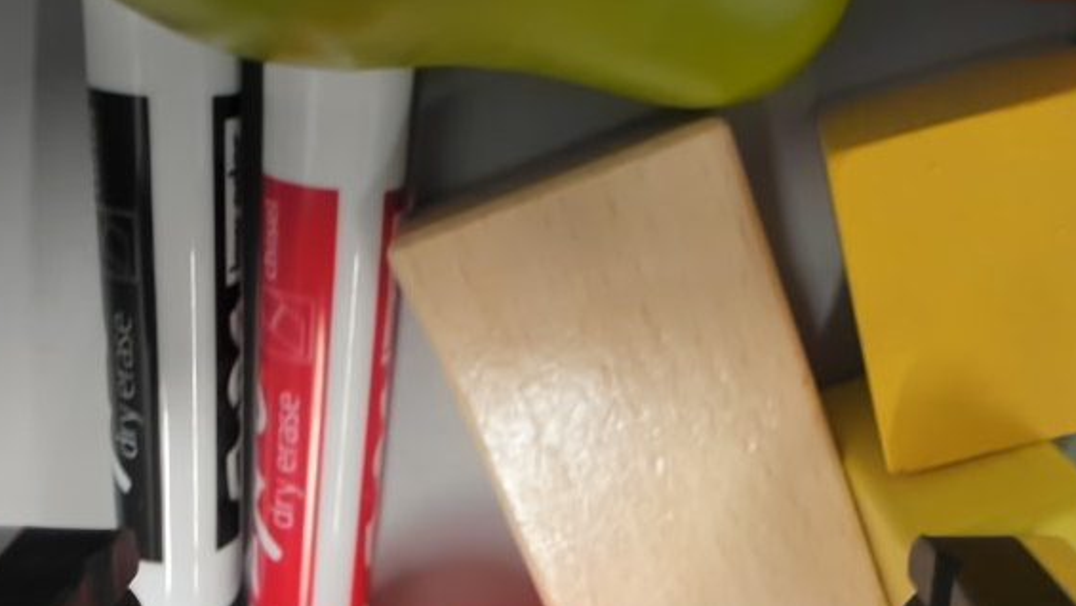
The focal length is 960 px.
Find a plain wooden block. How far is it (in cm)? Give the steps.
Pixel: (600, 307)
Opposite edges: (511, 522), (819, 408)
Size in pixels = sqrt((819 - 511)^2 + (522 - 408)^2) = 328 px
True size ≈ 4.4 cm
Distance = focal length * true size / size in pixels = 960 * 4.4 / 328 = 12.9 cm
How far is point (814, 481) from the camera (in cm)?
12.7
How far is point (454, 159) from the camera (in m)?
0.137
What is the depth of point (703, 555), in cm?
13.1
